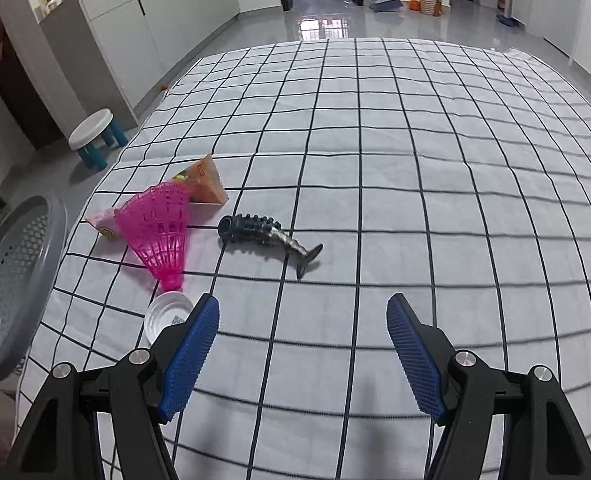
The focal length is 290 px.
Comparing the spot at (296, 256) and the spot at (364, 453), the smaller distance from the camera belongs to the spot at (364, 453).
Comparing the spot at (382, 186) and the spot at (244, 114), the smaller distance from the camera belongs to the spot at (382, 186).
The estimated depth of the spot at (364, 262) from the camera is 7.0 inches.
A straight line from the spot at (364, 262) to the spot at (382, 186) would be 2.6 inches long.
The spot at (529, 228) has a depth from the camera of 6.6 inches.
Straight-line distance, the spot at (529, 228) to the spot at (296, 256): 7.1 inches.
